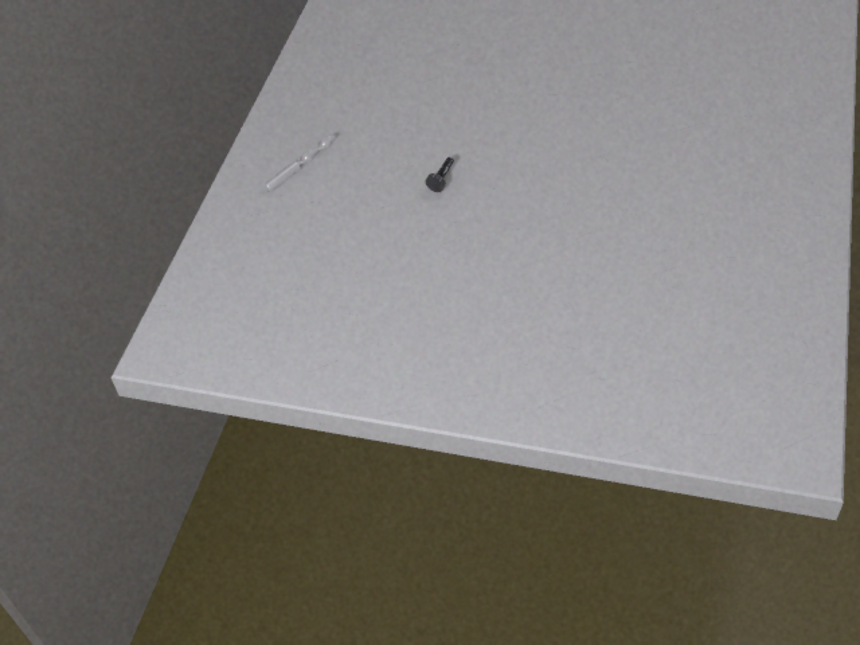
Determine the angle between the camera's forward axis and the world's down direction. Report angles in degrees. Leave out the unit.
40
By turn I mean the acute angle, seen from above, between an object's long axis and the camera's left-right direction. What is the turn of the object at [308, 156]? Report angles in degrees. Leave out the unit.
49
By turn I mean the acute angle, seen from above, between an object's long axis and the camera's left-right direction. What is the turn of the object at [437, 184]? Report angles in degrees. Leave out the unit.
65
